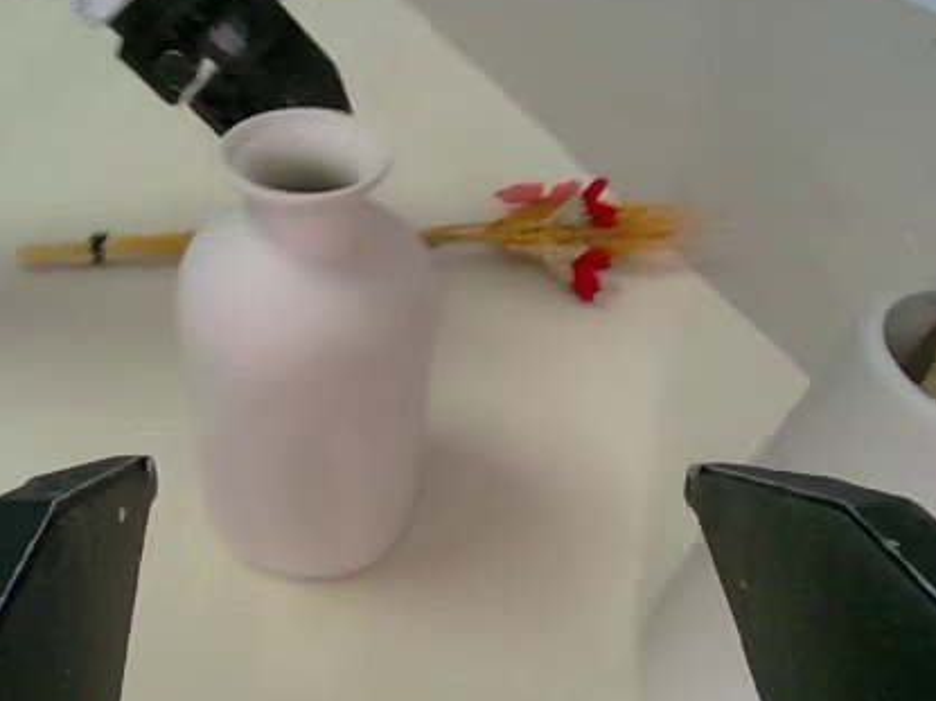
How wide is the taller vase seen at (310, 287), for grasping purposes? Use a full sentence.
The physical width of the taller vase seen at (310, 287) comes out to 7.2 centimetres.
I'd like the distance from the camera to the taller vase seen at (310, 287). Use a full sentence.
Measured from the camera, the taller vase seen at (310, 287) is 23.0 centimetres away.
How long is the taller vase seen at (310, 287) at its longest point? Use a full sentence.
Judging from the image, the taller vase seen at (310, 287) is about 14.5 centimetres long.
